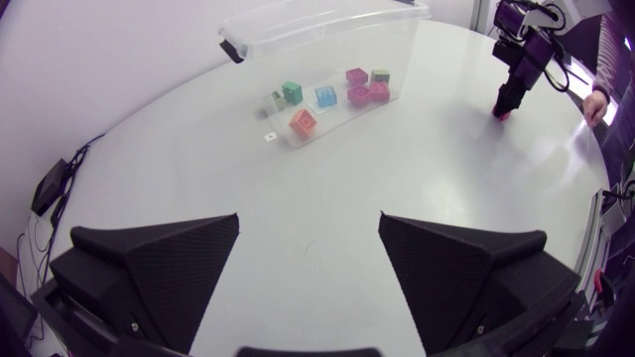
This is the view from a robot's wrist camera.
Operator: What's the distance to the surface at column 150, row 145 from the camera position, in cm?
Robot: About 40.1 cm from the camera.
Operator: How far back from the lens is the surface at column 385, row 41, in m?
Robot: 0.257 m, roughly.
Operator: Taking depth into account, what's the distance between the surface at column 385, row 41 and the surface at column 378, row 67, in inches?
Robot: It's about 1.8 in.
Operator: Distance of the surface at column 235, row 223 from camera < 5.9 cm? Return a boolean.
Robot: False
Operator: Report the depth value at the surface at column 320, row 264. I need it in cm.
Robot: That's 22.7 cm.
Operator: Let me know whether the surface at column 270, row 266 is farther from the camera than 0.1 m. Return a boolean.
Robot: True
